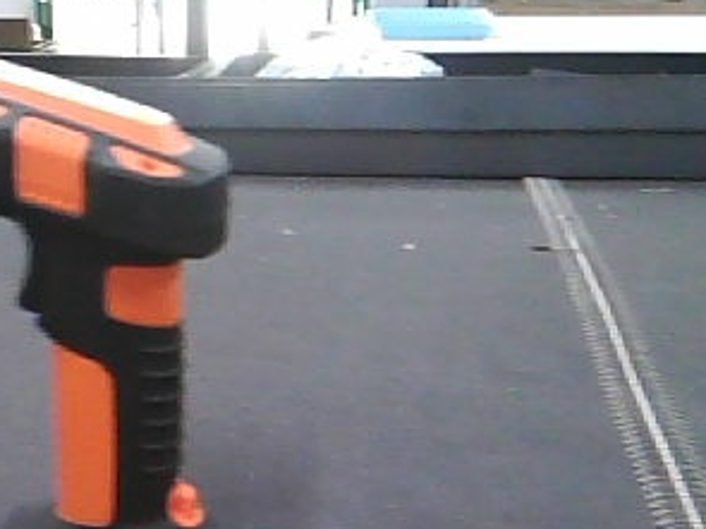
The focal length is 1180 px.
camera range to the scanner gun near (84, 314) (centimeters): 38.2
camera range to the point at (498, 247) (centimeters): 83.1
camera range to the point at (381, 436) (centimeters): 54.9
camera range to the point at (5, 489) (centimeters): 48.4
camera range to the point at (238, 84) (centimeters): 101.7
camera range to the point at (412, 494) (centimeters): 49.7
